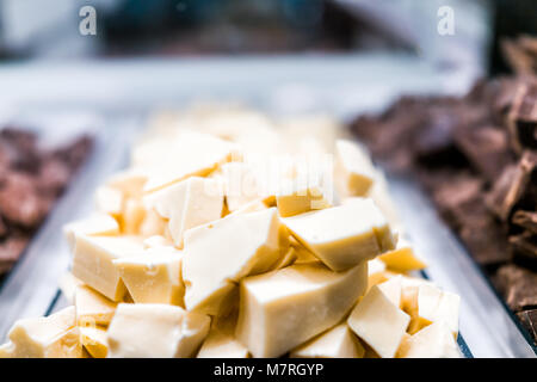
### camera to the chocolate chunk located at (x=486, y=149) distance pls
39.6cm

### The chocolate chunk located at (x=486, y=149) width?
3.1cm

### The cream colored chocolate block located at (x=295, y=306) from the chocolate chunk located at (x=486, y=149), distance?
18.0cm

